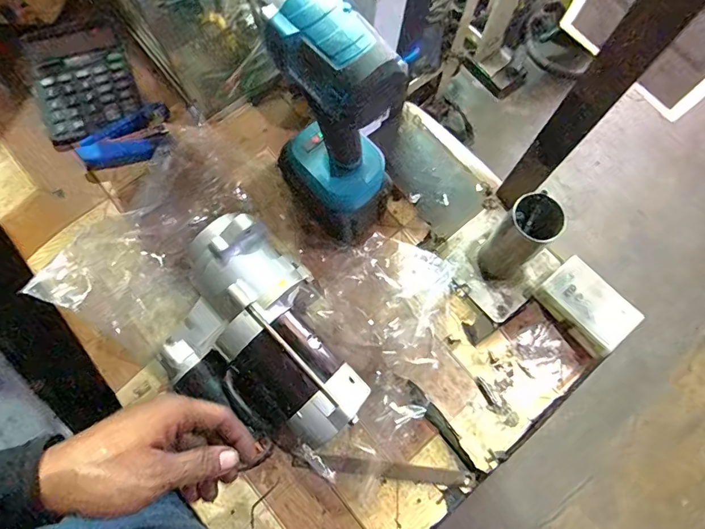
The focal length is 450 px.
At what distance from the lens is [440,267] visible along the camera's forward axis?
0.529 m

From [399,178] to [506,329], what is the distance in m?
0.227

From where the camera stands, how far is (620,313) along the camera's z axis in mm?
494

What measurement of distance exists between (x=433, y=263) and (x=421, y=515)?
27.3 centimetres

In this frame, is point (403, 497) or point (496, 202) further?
point (496, 202)

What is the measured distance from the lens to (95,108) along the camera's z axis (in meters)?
0.577

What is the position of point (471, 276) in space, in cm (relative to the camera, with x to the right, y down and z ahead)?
(14.3, 1.5, 53.7)

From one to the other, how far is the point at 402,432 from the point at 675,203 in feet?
5.472

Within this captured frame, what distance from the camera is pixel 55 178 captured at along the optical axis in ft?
1.841

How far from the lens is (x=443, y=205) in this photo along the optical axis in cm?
56.7

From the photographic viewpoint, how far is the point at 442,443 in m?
0.485

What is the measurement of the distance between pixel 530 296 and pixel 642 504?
4.031 feet

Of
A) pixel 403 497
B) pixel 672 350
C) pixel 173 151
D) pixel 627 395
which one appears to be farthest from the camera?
pixel 672 350

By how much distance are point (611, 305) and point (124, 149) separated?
612mm

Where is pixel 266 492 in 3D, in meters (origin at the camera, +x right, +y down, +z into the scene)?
(-0.089, 0.236, 0.463)

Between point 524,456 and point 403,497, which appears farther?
point 524,456

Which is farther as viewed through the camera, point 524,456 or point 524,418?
point 524,456

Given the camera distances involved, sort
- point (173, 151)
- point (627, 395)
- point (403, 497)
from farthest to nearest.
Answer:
1. point (627, 395)
2. point (173, 151)
3. point (403, 497)

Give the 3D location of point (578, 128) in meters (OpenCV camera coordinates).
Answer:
(0.198, -0.119, 0.392)

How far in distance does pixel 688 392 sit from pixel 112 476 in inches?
66.16

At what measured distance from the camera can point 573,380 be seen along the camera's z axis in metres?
0.499

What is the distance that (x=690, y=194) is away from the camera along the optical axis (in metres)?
1.641

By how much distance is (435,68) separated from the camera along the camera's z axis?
1417 mm
